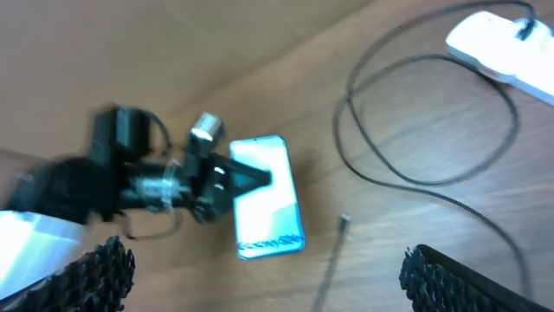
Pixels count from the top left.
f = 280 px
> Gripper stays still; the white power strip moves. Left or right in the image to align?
Left
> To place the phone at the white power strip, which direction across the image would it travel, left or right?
Right
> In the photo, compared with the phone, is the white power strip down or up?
Up
